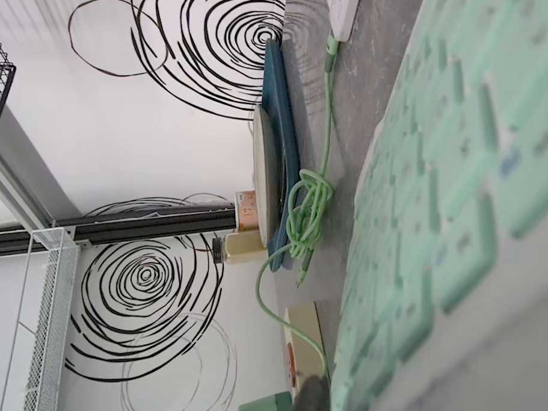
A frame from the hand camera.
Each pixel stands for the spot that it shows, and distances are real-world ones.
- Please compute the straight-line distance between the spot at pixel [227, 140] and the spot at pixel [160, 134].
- 11 cm
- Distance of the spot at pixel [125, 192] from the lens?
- 86 cm
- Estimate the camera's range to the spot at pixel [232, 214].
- 91 cm
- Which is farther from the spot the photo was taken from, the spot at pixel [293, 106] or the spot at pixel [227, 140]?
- The spot at pixel [227, 140]
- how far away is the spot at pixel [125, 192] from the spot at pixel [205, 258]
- 20 cm
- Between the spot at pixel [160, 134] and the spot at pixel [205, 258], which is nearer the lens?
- The spot at pixel [160, 134]
